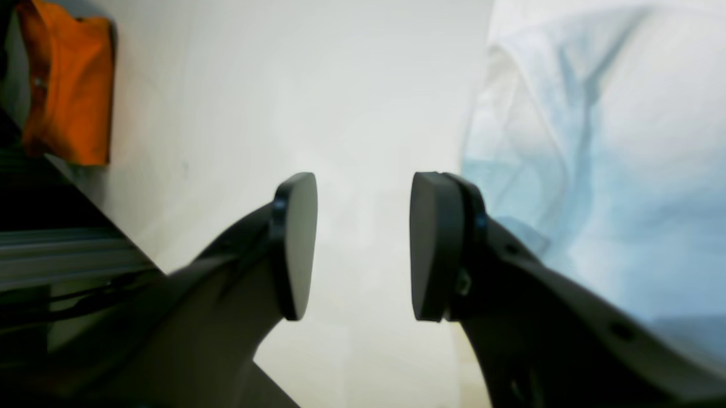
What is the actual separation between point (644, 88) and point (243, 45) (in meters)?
0.272

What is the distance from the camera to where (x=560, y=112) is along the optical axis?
0.158m

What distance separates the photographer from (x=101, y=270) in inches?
20.90

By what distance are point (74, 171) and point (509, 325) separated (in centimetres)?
68.0

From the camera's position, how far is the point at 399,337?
21.0 centimetres

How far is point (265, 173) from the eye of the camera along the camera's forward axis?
279mm

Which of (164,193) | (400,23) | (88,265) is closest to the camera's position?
(400,23)

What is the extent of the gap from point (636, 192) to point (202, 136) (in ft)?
1.096

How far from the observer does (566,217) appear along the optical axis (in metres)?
0.158

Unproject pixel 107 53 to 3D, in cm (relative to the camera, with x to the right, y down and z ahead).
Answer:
(-31.4, -18.5, 43.8)

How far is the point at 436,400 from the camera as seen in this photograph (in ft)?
0.645

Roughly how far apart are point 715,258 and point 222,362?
0.177m

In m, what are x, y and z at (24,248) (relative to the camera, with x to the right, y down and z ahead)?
(-0.474, 0.063, 0.491)

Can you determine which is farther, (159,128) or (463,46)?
(159,128)

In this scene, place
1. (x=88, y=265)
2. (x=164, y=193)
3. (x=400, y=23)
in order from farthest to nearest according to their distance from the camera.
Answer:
(x=88, y=265) → (x=164, y=193) → (x=400, y=23)

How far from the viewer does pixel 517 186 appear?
6.71 inches

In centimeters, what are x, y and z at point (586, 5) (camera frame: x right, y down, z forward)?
(10.0, -8.8, 15.1)

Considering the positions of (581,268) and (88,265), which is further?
(88,265)

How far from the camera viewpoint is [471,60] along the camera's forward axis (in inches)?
6.96

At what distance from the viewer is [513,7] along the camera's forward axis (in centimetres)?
16.3

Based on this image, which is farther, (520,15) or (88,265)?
(88,265)

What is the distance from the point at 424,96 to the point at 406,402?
18.6cm

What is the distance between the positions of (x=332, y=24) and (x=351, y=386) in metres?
0.246
